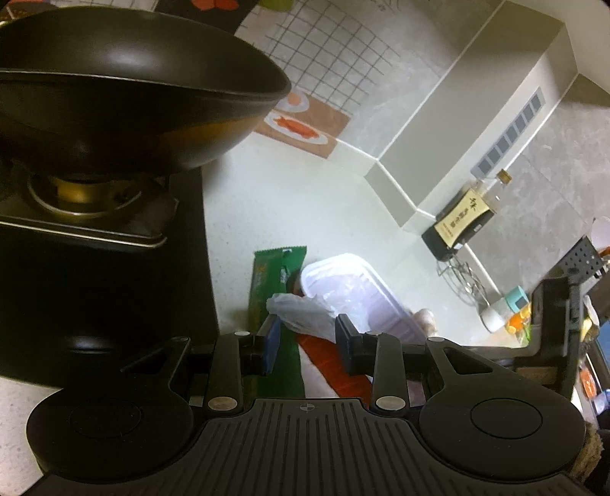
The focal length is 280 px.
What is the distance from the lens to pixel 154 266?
216 mm

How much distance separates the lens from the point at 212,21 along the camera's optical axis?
0.358m

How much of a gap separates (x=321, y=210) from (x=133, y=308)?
1.114ft

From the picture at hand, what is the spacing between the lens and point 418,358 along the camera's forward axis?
0.089 meters

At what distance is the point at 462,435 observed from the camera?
0.147ft

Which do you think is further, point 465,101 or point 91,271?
point 465,101

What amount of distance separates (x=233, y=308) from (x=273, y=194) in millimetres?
219

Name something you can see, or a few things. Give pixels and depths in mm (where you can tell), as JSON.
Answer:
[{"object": "gas stove", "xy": [95, 229], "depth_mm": 195}, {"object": "white plastic tray", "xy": [355, 290]}, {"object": "dark sauce bottle", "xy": [461, 221], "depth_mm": 580}, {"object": "wire rack", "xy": [463, 278]}, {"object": "green wrapper", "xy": [269, 282], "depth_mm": 258}, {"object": "crumpled clear plastic bag", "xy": [301, 311]}]

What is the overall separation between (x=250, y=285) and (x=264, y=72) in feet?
0.719

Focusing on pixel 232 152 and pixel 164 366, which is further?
pixel 232 152

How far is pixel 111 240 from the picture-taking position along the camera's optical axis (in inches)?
7.98

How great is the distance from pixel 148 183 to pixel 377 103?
541 millimetres

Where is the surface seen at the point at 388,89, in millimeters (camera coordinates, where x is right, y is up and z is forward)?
(194, 374, 565)

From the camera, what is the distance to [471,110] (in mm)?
505

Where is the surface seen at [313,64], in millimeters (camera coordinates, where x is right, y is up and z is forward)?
(18, 371, 482)

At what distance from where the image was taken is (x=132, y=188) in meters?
0.246

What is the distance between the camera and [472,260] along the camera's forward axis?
2.131 ft

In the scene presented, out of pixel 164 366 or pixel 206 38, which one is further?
pixel 206 38
